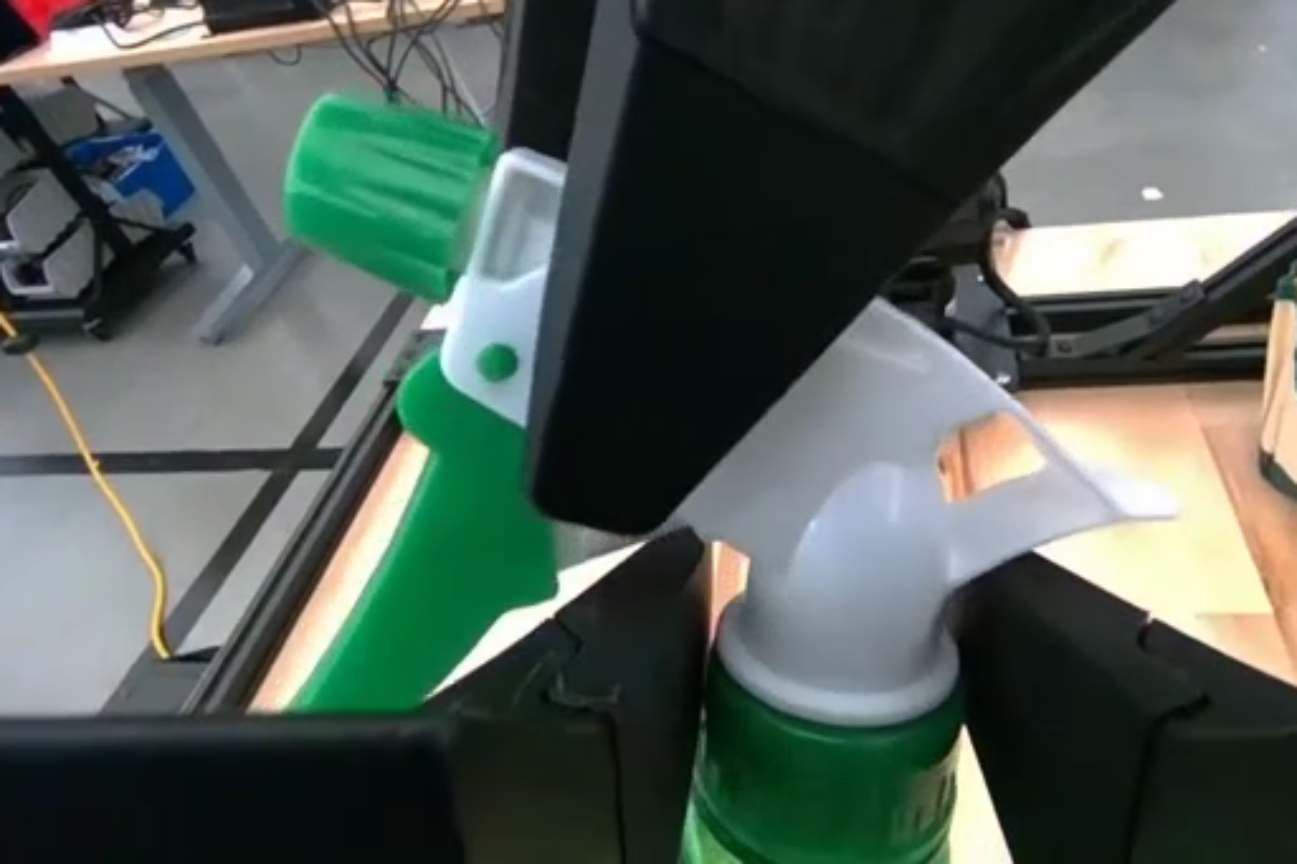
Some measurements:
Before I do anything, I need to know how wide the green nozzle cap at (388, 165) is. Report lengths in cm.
1.6 cm

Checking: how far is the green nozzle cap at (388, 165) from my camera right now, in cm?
7.1 cm

